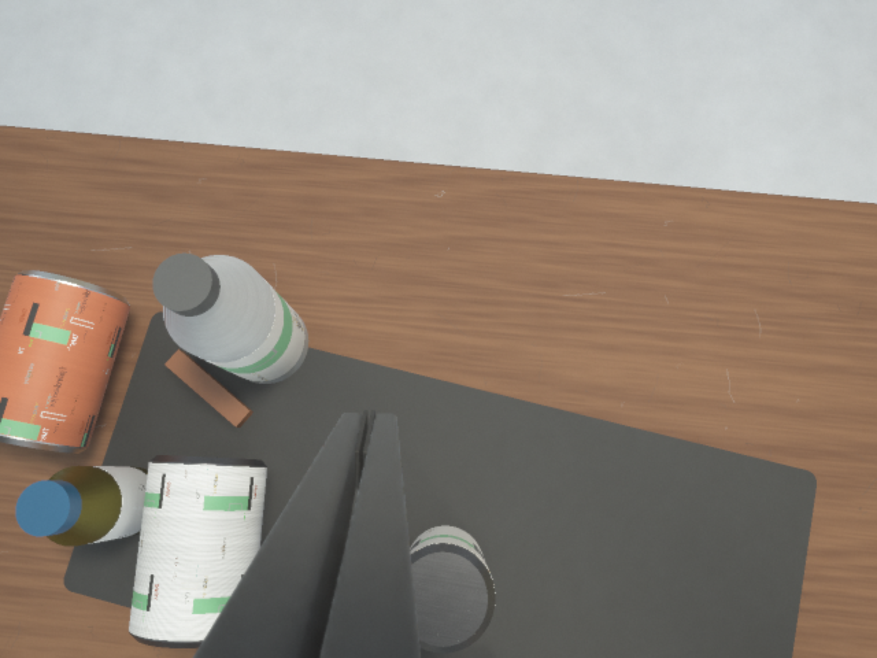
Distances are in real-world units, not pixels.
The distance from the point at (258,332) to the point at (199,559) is 14.2 centimeters.
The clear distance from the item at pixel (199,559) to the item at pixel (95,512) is 0.4 centimeters.
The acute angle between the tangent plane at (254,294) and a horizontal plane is 63°.
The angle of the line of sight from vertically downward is 12°.
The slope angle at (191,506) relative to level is 6°.
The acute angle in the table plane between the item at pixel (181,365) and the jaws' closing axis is 38°.
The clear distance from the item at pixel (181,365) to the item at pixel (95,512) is 6.3 centimeters.
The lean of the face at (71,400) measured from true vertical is 30°.
